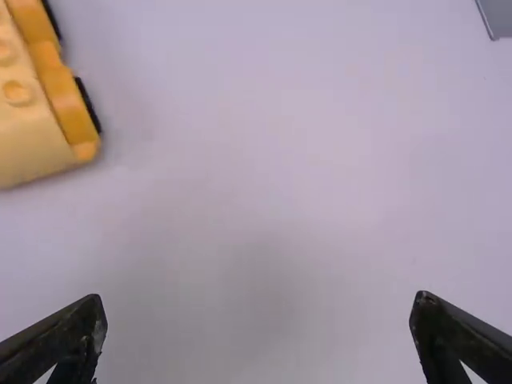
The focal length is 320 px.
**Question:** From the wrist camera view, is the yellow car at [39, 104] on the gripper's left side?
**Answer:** yes

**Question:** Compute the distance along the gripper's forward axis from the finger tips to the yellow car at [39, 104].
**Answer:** For the fingertips to be even with the yellow car at [39, 104], the arm must advance 4.8 centimeters.

